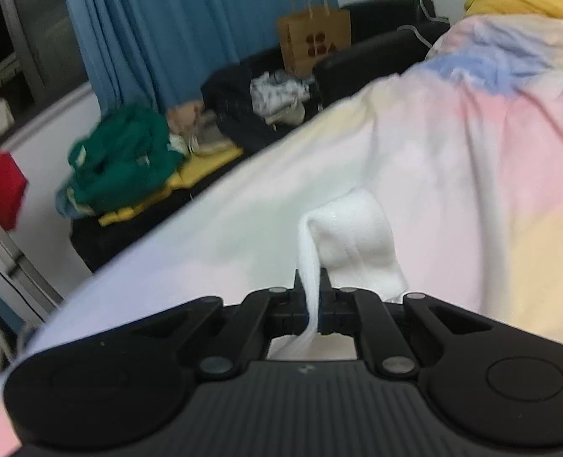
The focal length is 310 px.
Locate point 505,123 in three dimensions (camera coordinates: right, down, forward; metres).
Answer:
(0.296, -0.136, 0.322)

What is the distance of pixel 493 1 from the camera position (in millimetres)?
587

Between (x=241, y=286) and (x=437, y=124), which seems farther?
(x=437, y=124)

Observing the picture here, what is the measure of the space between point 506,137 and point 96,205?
3.517 ft

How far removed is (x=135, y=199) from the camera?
2.956 feet

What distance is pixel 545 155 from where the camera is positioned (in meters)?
0.261

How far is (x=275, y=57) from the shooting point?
141.5cm

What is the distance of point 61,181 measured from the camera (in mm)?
1179

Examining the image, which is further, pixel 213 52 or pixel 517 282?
pixel 213 52

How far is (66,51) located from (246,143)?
3.694ft

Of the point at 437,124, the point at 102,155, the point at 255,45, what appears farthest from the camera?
the point at 255,45

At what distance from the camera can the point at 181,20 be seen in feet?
3.784

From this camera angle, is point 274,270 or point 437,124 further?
point 437,124

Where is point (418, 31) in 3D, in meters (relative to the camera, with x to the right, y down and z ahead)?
(0.481, -0.702, 0.884)

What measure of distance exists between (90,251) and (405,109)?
96.6 centimetres

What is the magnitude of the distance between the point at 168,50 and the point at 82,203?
2.612 ft

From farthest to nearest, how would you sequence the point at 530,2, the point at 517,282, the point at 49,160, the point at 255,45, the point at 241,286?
the point at 255,45, the point at 49,160, the point at 530,2, the point at 241,286, the point at 517,282

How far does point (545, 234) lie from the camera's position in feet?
0.663

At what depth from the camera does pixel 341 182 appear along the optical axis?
0.325 meters

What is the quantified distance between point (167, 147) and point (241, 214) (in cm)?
83.1

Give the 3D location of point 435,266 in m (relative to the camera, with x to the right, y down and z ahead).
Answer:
(0.120, 0.031, 0.225)

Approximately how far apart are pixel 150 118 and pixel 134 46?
1.247 feet

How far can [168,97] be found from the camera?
1272 mm
